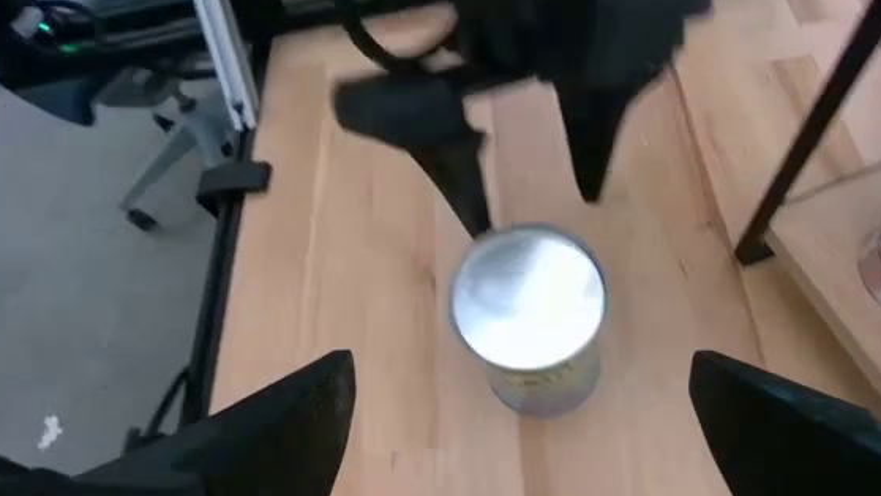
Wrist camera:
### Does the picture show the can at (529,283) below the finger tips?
no

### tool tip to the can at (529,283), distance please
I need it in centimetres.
11.1

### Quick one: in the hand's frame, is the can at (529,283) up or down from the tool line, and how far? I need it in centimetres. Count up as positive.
-2.2

